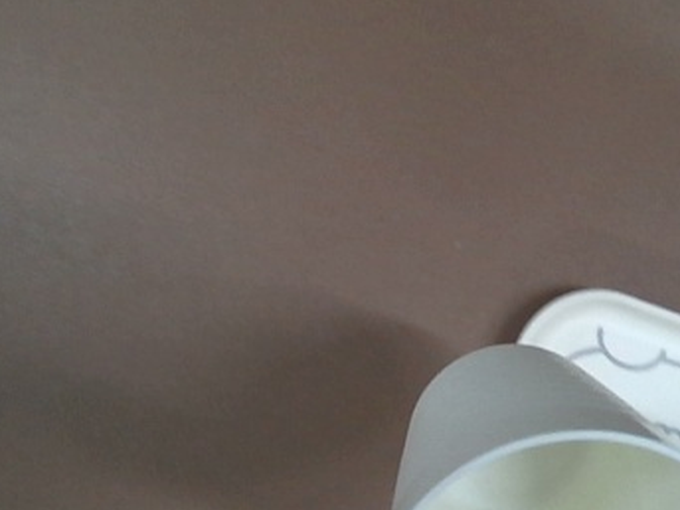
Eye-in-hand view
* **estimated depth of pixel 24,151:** 304 millimetres
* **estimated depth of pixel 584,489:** 211 millimetres
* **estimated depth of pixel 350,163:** 298 millimetres
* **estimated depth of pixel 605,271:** 289 millimetres
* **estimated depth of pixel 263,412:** 289 millimetres
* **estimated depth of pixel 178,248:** 297 millimetres
